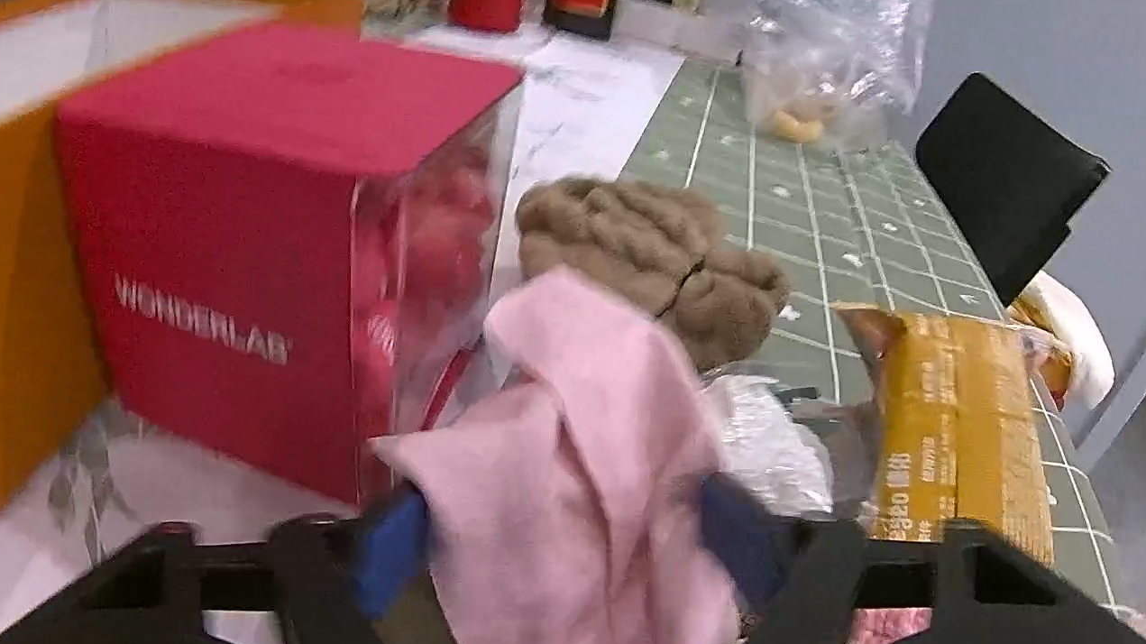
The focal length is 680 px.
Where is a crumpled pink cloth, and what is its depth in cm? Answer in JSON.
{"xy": [582, 429], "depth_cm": 14.8}
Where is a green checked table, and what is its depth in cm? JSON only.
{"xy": [834, 213], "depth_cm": 50.6}
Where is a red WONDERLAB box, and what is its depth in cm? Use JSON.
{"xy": [248, 267], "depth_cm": 16.2}
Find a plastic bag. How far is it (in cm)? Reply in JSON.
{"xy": [834, 23], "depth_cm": 59.3}
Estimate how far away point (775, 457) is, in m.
0.17
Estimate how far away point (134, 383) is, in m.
0.20
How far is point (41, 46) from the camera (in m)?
0.30
